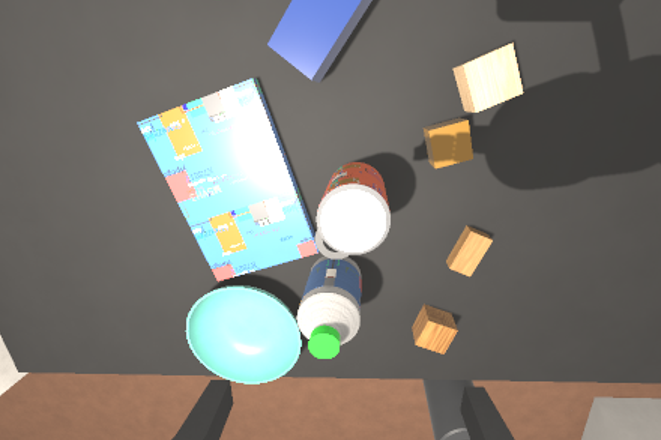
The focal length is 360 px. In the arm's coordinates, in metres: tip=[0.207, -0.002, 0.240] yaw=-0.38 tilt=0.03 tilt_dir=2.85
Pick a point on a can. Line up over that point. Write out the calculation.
Can: at (355, 210)
Spot straight below the gripper: (358, 209)
Offset right in the picture ~ -0.003 m
Offset up in the picture ~ -0.002 m
Picture right, in the arm's axes = (cos(yaw), sin(yaw)) = (cos(-0.38), sin(-0.38)) = (0.929, -0.371)
Picture up, in the arm's axes = (-sin(yaw), cos(yaw)) = (0.371, 0.929)
Move = offset right * picture right + offset up * picture up = -0.003 * (0.929, -0.371) + (-0.002) * (0.371, 0.929) = (-0.004, -0.001) m
Goal = tip + move = (0.207, -0.002) + (-0.004, -0.001) = (0.203, -0.003) m
Distance to move = sqrt((-0.004)**2 + (-0.001)**2) = 0.004 m
Lined up to begin with (within 0.02 m)? 0.004 < 0.02, so yes
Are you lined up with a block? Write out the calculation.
Block: at (448, 143)
Spot straight below the gripper: (358, 209)
Offset right in the picture ~ 0.088 m
Offset up in the picture ~ 0.047 m
Picture right, in the arm's axes = (cos(yaw), sin(yaw)) = (cos(-0.38), sin(-0.38)) = (0.929, -0.371)
Picture up, in the arm's axes = (-sin(yaw), cos(yaw)) = (0.371, 0.929)
Move = offset right * picture right + offset up * picture up = 0.088 * (0.929, -0.371) + 0.047 * (0.371, 0.929) = (0.099, 0.011) m
Goal = tip + move = (0.207, -0.002) + (0.099, 0.011) = (0.306, 0.009) m
Distance to move = sqrt(0.099**2 + 0.011**2) = 0.100 m
Lined up (within 0.02 m)? 0.100 >= 0.02, so no
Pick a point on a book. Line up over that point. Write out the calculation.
Book: at (232, 180)
Spot straight below the gripper: (358, 209)
Offset right in the picture ~ -0.147 m
Offset up in the picture ~ -0.002 m
Picture right, in the arm's axes = (cos(yaw), sin(yaw)) = (cos(-0.38), sin(-0.38)) = (0.929, -0.371)
Picture up, in the arm's axes = (-sin(yaw), cos(yaw)) = (0.371, 0.929)
Move = offset right * picture right + offset up * picture up = -0.147 * (0.929, -0.371) + (-0.002) * (0.371, 0.929) = (-0.137, 0.053) m
Goal = tip + move = (0.207, -0.002) + (-0.137, 0.053) = (0.070, 0.051) m
Distance to move = sqrt((-0.137)**2 + 0.053**2) = 0.147 m
Lined up to begin with (within 0.02 m)? 0.147 >= 0.02, so no
